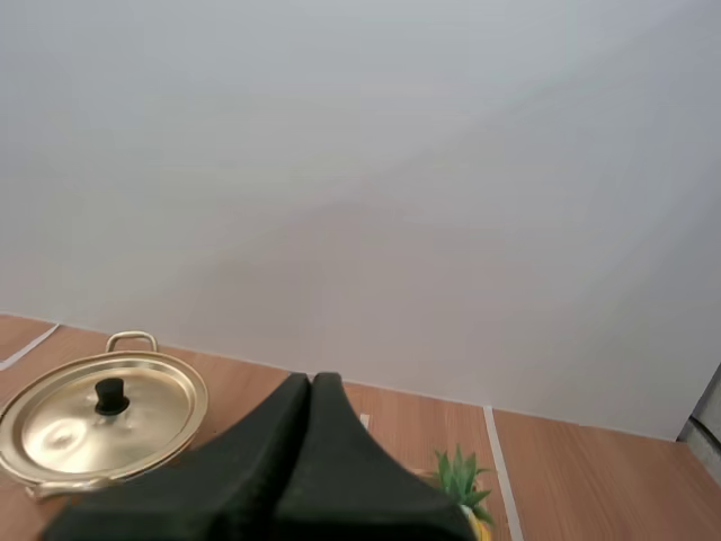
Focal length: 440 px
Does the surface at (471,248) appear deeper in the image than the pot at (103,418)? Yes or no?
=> yes
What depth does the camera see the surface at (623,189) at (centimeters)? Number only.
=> 46
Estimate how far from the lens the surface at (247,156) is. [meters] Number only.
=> 0.49
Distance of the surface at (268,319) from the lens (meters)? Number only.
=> 0.58
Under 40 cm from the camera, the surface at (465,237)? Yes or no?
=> no
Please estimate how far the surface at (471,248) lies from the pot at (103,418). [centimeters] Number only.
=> 41
